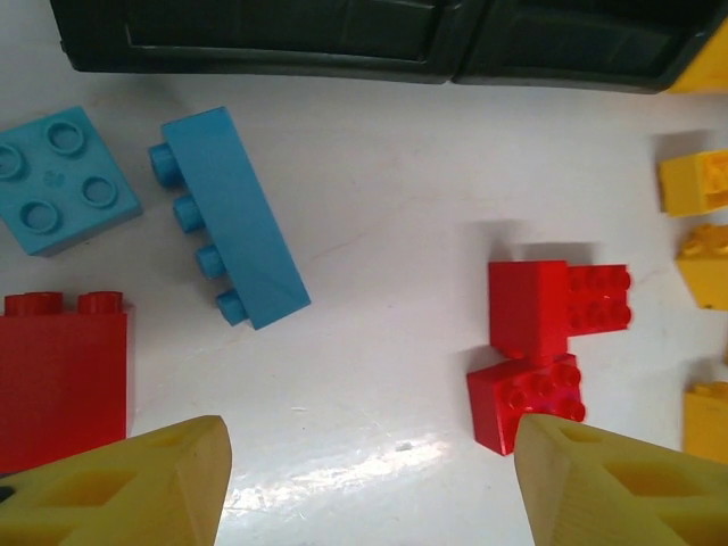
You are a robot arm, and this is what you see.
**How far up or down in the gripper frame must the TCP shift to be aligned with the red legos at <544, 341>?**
down: 29 mm

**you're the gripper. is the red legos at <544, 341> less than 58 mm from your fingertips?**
no

